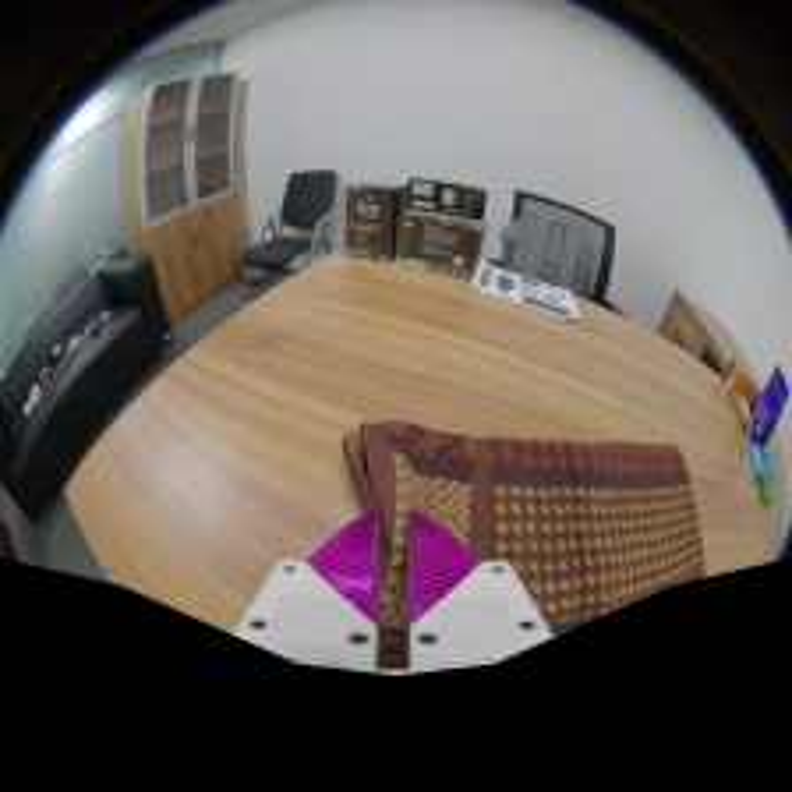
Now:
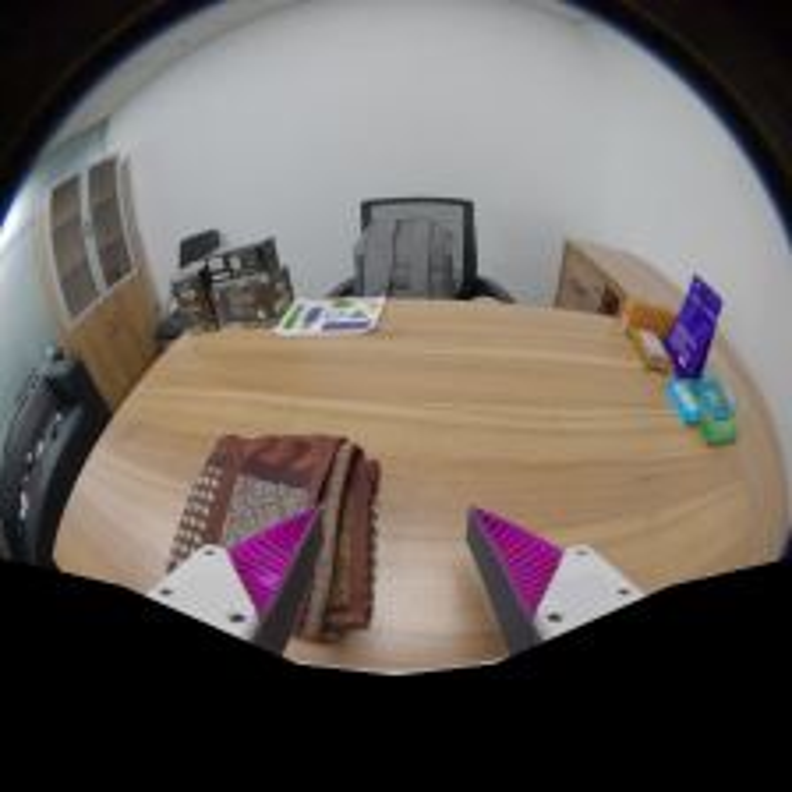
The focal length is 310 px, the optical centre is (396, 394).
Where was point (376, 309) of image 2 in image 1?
[567, 300]
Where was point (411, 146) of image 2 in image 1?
[556, 155]
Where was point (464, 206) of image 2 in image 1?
[607, 230]
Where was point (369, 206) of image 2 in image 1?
[522, 198]
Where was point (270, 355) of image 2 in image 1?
[475, 307]
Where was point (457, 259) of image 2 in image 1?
[593, 277]
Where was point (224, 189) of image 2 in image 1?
[354, 134]
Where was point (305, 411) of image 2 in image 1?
[544, 380]
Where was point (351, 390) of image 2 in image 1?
[579, 373]
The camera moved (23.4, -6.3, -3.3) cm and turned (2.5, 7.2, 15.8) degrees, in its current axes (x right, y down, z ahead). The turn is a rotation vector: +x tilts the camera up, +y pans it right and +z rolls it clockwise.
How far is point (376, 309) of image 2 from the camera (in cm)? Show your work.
In image 1: (567, 300)
Lens distortion: too large to triangulate
Estimated depth ≈ 56.8 cm
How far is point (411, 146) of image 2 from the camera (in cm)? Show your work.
In image 1: (556, 155)
Lens distortion: too large to triangulate
Estimated depth ≈ 114.8 cm
